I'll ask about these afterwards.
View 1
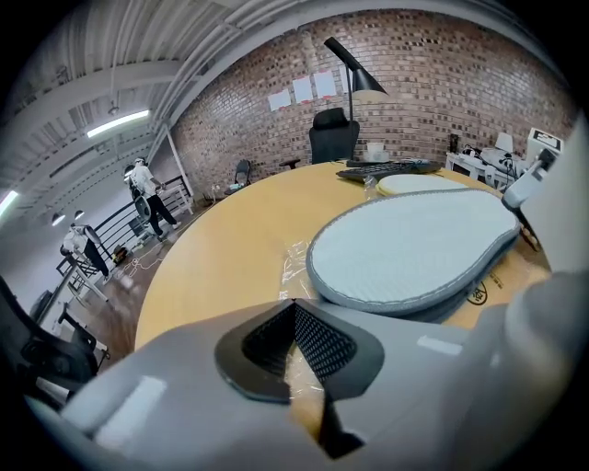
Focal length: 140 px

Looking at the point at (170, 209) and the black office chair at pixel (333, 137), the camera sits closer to the black office chair at pixel (333, 137).
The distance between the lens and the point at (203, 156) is 8.5 ft.
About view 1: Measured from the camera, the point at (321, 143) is 4.0 ft away.
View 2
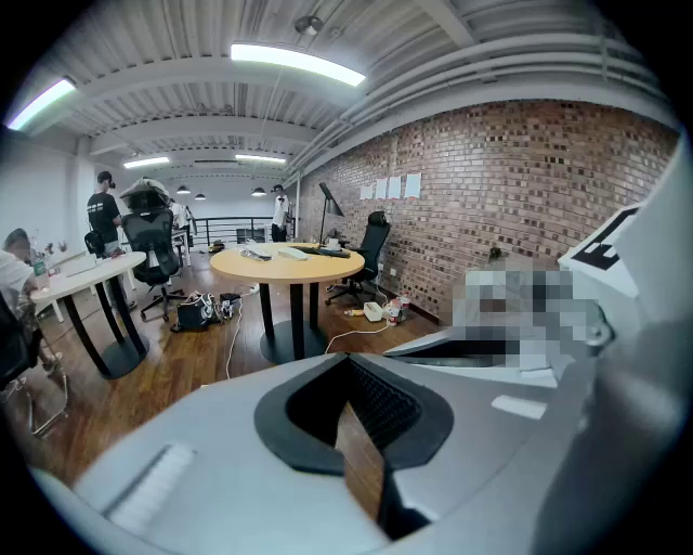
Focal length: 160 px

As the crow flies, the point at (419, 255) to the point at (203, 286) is 10.0 ft.
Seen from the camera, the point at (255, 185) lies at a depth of 15.5 ft.
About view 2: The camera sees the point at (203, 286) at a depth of 6.5 ft.
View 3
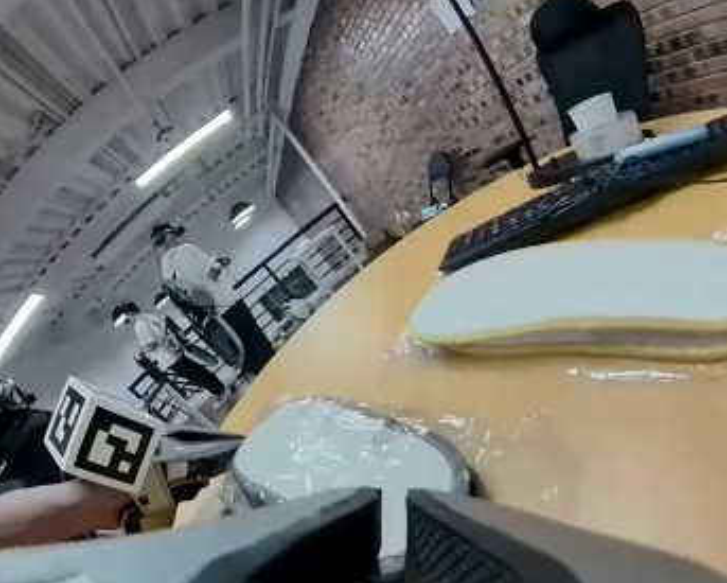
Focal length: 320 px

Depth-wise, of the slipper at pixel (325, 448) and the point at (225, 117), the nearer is the slipper at pixel (325, 448).
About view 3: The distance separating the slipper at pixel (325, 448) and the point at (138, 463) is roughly 0.5 ft.
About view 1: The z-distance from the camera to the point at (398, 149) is 3.8 ft.
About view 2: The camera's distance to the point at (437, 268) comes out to 5.4 ft.
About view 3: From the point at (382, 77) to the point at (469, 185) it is 3.7 ft.
